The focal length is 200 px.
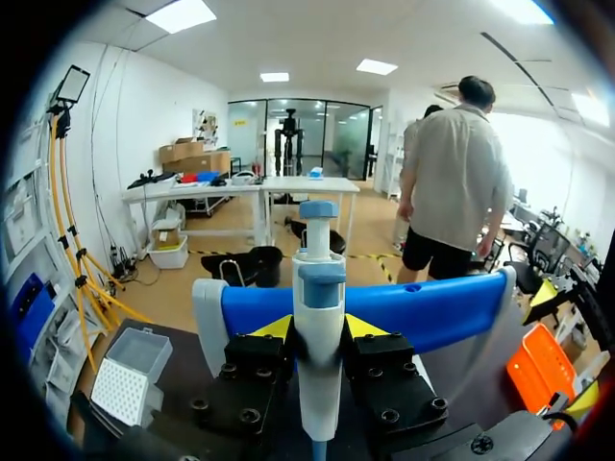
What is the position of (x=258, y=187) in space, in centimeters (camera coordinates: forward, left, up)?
(151.3, 45.9, 40.8)

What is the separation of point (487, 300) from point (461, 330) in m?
0.041

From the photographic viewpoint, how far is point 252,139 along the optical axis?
193.33 inches

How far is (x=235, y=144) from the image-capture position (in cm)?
489.6

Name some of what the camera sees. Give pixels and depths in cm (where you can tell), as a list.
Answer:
- white tip box (130, 375)
- white pipette (319, 288): 8.2 cm
- blue bar (432, 307): 13.5 cm

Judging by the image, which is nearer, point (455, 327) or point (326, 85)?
point (455, 327)

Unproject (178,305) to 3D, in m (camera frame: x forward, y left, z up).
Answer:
(1.274, 1.089, -0.518)

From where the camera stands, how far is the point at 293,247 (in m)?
2.223

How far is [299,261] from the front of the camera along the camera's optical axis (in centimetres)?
9.1

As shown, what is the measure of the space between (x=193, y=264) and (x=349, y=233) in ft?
5.063

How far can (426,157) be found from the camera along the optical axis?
0.768m

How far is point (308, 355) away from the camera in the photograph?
0.294 ft

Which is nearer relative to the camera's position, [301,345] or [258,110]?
[301,345]

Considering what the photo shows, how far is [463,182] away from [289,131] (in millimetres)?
2468

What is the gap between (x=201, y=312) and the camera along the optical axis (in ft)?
0.367

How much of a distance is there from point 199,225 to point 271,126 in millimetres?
3697

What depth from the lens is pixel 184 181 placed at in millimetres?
1552

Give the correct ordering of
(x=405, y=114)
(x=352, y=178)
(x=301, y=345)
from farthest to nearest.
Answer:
(x=352, y=178) → (x=405, y=114) → (x=301, y=345)
